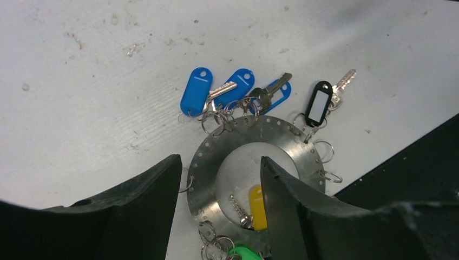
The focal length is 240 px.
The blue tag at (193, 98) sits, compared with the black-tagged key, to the left in the photo.
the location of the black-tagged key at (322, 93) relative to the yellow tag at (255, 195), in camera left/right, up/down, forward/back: 6.8 cm to the right, 10.1 cm up and 0.6 cm forward
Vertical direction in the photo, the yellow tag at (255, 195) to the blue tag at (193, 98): up.
